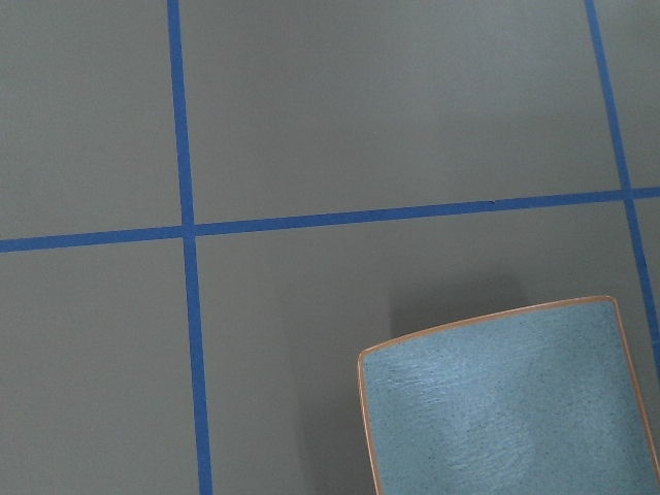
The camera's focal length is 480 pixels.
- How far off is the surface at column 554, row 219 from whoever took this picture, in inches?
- 17.3 in
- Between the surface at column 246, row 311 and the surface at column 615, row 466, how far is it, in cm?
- 31.2 cm
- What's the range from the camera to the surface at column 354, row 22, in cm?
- 44.4 cm
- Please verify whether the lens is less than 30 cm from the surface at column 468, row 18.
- no
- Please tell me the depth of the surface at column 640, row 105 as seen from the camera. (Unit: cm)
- 46.6 cm
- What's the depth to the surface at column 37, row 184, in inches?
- 15.5 in
